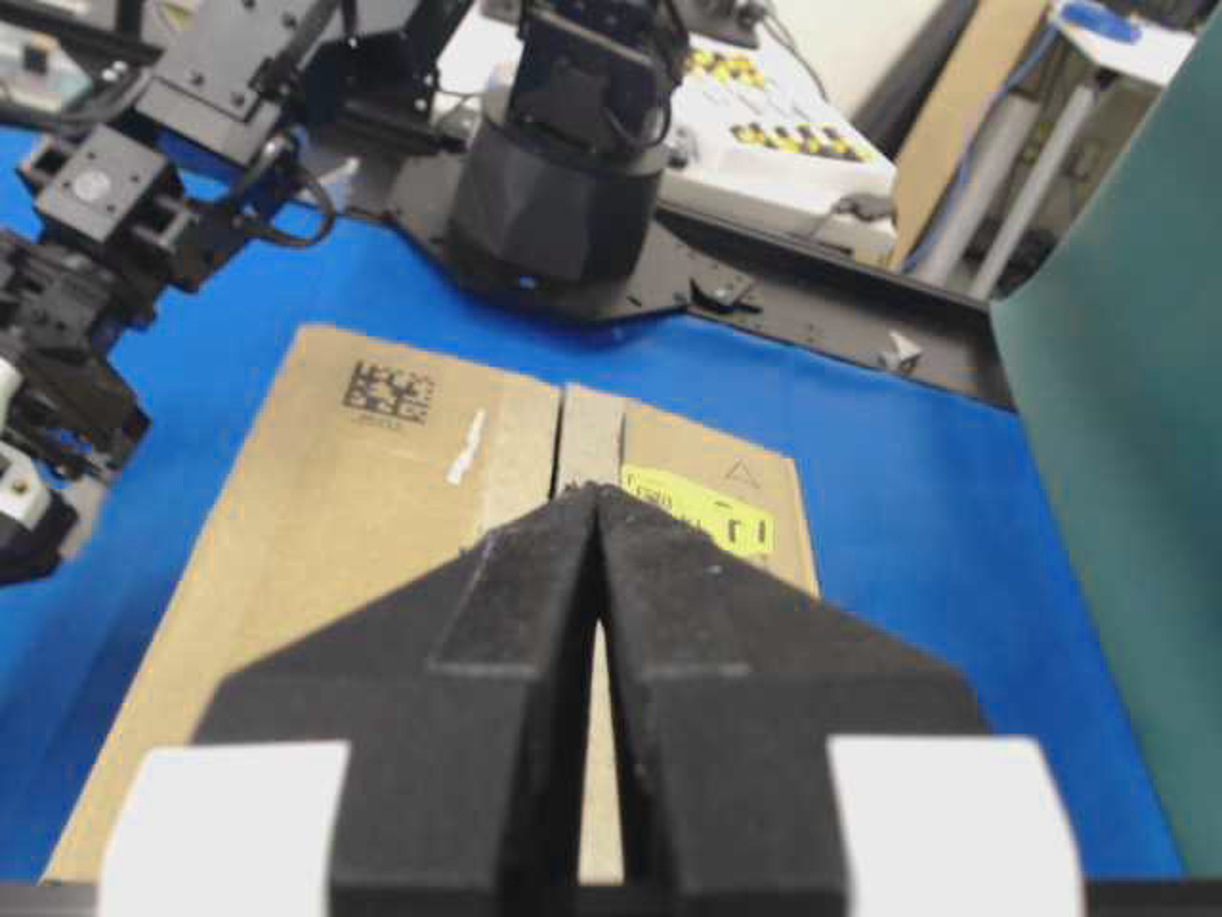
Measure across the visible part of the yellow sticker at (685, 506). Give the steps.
Real size: about 6.2 cm
Edges: (622, 479), (775, 544)
Size in the image = sqrt((775 - 622)^2 + (544 - 479)^2) = 166 px
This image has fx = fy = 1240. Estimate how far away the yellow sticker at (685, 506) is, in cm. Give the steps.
Distance from the camera = focal length * real size / size in the image = 1240 * 6.2 / 166 = 46.3 cm
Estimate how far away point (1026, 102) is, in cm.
275.5
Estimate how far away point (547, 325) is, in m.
0.75
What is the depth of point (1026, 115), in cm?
275.7
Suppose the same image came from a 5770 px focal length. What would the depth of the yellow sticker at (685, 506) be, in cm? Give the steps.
Distance from the camera = focal length * real size / size in the image = 5770 * 6.2 / 166 = 215.5 cm
